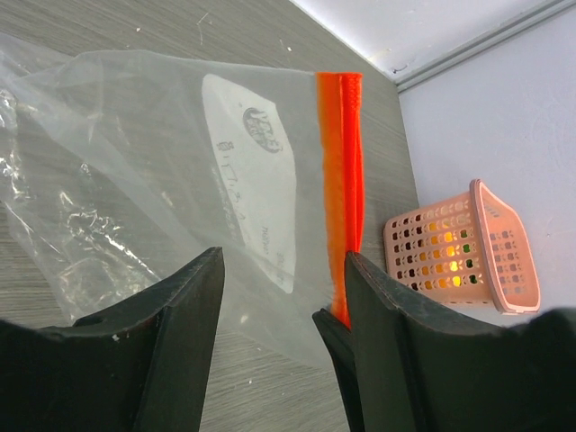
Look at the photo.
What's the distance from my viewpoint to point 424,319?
That's 7.6 cm.
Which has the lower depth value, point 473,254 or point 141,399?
I'd say point 141,399.
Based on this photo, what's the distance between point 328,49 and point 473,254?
About 43.9 cm apart.
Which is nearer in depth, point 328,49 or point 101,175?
It's point 101,175.
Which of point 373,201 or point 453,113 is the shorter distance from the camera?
It looks like point 373,201 is nearer.
